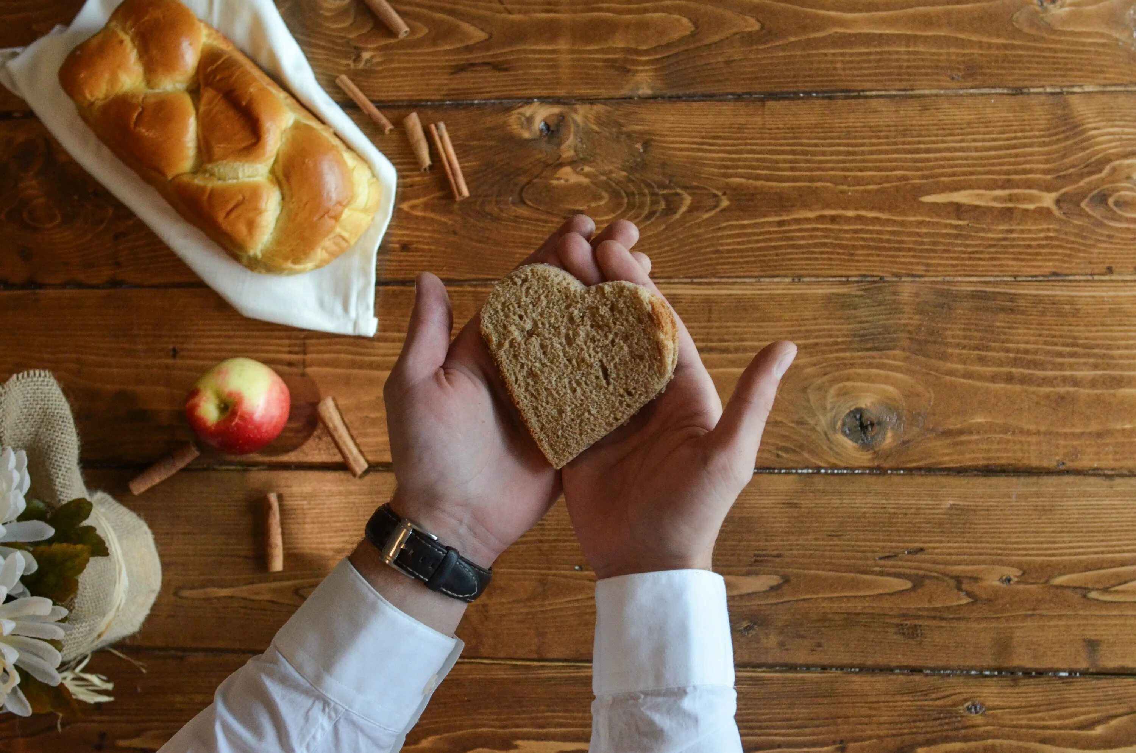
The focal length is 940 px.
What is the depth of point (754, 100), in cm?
62.1
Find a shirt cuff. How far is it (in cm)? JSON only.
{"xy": [366, 651], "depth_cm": 45.9}
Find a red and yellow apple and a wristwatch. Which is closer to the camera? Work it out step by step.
Red and yellow apple: at (237, 406), depth ≈ 58.1 cm
Wristwatch: at (425, 556), depth ≈ 47.4 cm
Comparison: 47.4 < 58.1
Closer to the camera: wristwatch
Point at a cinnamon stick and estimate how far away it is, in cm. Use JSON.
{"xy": [341, 436], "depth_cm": 60.7}
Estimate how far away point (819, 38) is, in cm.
62.2
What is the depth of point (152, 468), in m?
0.611
